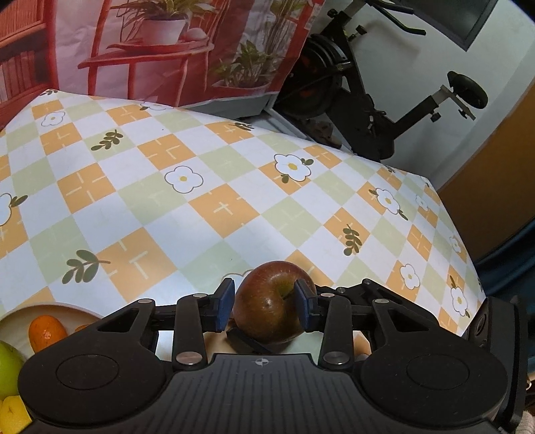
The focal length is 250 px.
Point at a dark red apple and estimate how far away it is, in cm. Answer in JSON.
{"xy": [264, 312], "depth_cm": 15.3}
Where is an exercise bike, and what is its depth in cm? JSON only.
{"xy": [313, 91], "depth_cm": 114.8}
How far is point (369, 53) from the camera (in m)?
1.068
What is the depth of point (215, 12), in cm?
56.5
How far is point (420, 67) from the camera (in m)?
0.920
